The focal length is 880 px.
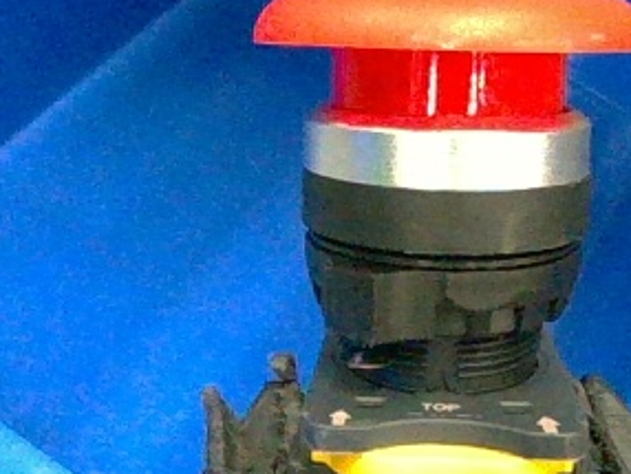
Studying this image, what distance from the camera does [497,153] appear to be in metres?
0.08

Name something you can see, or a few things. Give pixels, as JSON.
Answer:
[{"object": "deep blue crate", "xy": [54, 49]}]

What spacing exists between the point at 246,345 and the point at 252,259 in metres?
0.05

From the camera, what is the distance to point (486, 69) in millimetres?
80

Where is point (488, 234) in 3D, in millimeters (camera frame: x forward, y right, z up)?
(78, 16, 0)

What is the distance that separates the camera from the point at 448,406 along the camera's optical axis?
8.1 centimetres

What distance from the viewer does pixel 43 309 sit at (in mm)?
414

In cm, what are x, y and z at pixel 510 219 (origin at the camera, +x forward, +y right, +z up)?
(7.9, 1.8, 0.2)

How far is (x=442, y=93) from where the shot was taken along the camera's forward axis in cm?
8.0

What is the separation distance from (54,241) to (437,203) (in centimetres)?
38.3

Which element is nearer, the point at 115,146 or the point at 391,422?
the point at 391,422

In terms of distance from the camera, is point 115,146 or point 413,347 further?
point 115,146

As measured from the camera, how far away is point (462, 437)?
0.261ft

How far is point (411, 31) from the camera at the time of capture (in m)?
0.07

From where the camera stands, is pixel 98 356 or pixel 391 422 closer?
pixel 391 422

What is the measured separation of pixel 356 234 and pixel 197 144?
0.42 m

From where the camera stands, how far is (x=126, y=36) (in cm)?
51.4
